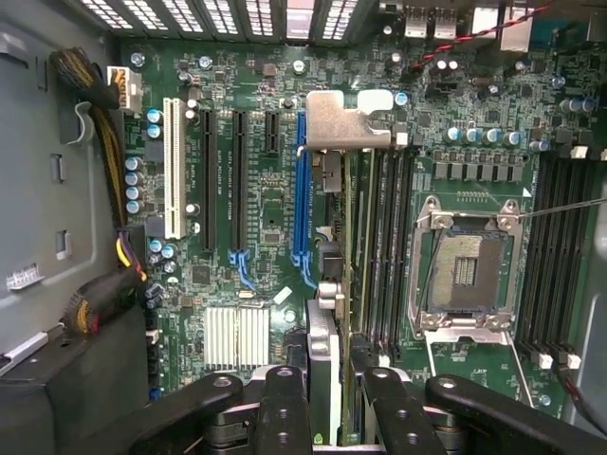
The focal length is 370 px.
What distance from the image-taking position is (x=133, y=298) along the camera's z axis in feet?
0.754

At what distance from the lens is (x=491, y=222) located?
254mm

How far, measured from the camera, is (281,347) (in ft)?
0.862

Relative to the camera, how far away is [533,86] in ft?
0.799

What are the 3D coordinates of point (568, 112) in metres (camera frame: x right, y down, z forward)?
(0.176, -0.079, 0.244)

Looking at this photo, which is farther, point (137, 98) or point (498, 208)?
point (498, 208)

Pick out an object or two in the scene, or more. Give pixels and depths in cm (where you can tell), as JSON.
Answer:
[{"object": "open CPU socket", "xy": [466, 275], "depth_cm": 26.0}, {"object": "gpu", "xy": [333, 359]}]

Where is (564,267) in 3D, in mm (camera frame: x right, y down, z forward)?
(186, 25, 262)

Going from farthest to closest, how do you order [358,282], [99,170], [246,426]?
[358,282]
[99,170]
[246,426]

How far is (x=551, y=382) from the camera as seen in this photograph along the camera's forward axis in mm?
278

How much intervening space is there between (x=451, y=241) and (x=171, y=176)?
7.45 inches

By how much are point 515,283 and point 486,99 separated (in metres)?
0.130

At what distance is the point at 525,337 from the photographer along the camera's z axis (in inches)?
10.52

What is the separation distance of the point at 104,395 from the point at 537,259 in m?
0.281

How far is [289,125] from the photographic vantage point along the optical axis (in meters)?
0.241

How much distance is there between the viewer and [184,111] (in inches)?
9.11

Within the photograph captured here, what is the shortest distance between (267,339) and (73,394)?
0.121 meters

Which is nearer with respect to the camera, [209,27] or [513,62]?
[209,27]
